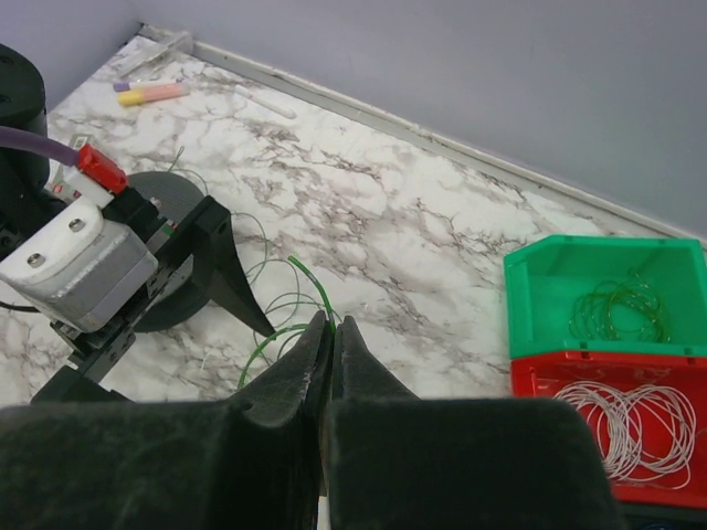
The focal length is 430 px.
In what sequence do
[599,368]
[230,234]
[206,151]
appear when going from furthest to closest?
[206,151]
[599,368]
[230,234]

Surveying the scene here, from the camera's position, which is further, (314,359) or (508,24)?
(508,24)

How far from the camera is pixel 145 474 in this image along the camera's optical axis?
3.0 cm

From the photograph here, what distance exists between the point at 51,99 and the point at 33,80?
2.422 ft

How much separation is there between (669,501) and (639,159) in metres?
0.349

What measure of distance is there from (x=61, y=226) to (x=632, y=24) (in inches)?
18.31

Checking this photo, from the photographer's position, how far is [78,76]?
803mm

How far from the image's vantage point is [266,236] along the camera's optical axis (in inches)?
22.89

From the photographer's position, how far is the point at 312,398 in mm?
79

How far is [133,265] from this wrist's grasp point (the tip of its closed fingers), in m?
0.099

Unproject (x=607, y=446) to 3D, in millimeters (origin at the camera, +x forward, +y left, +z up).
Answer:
(422, -247, -176)

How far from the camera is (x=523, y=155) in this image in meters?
0.578

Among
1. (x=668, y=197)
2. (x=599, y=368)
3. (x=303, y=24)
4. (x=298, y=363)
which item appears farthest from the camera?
(x=303, y=24)

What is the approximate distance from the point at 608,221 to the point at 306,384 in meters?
0.561

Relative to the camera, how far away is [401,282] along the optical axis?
53.1 centimetres

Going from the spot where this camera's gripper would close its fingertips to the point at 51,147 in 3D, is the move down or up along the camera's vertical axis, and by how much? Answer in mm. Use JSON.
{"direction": "up", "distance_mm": 67}

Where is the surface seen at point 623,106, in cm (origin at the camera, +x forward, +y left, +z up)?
(44.5, -27.8, 16.8)

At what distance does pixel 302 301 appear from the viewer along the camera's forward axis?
1.752 ft

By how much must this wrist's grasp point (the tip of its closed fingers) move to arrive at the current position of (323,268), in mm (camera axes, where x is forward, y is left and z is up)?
(402, 37, 19)

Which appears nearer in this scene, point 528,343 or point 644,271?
point 528,343

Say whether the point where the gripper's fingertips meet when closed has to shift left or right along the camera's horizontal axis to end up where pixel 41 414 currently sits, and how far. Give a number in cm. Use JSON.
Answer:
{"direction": "left", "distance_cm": 1.9}

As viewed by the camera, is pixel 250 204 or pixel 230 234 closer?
pixel 230 234

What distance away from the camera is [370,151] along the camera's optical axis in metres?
0.626

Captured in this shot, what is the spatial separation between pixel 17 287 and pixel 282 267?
0.394 m

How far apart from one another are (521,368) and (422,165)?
30.8 cm

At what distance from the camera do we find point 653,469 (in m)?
0.405

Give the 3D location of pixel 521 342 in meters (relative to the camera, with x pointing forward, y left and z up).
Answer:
(0.441, -0.169, -0.076)
